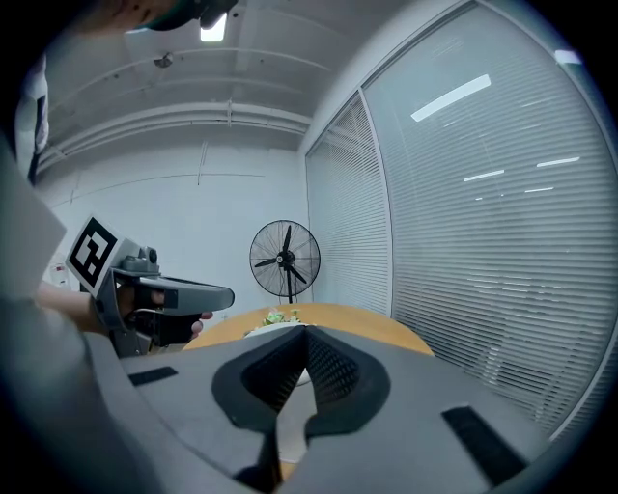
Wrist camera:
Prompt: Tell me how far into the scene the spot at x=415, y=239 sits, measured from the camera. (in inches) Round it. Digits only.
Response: 25

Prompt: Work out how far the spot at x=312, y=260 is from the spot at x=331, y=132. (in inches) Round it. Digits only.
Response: 51

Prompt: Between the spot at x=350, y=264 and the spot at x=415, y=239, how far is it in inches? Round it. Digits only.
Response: 21

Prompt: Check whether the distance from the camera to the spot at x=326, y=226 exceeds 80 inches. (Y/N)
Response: N

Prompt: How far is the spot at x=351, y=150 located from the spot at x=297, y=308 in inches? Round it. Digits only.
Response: 48

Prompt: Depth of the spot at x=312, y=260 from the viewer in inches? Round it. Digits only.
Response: 54

